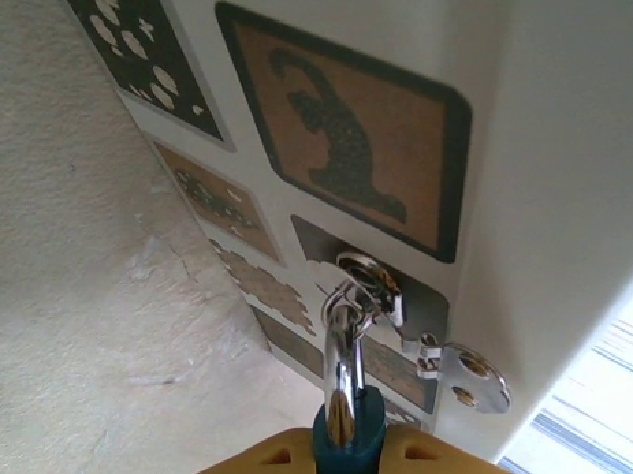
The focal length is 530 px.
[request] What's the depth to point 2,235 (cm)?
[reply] Depth: 8.9 cm.
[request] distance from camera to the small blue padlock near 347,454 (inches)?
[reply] Somewhere near 3.0 in.
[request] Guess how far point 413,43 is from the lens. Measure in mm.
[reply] Depth: 47 mm.
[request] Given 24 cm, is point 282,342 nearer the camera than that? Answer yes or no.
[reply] yes
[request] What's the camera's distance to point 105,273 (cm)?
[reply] Depth: 11.2 cm.
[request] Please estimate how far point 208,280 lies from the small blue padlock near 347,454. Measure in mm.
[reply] roughly 79 mm
